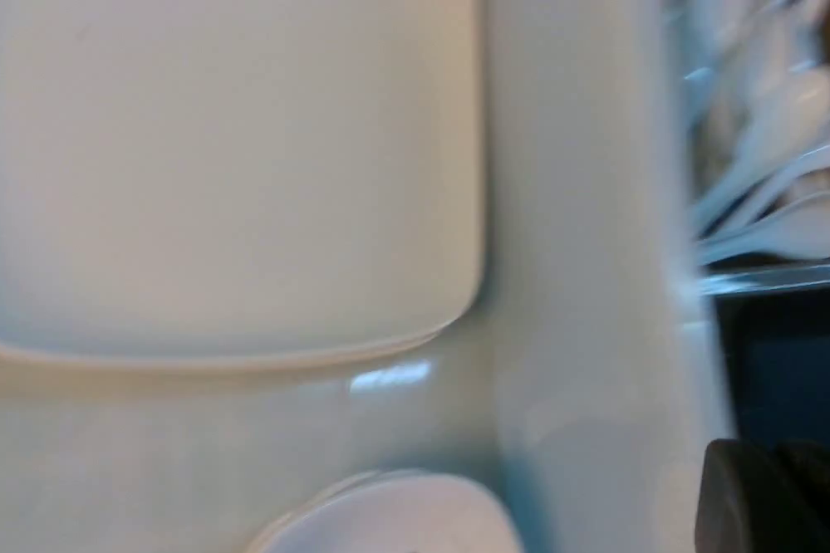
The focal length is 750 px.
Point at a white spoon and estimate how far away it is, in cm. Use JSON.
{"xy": [820, 227], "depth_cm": 42.6}
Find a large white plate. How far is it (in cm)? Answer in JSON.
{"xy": [210, 160], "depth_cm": 33.9}
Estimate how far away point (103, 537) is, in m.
0.322
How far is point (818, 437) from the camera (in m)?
0.465
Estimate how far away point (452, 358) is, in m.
0.389
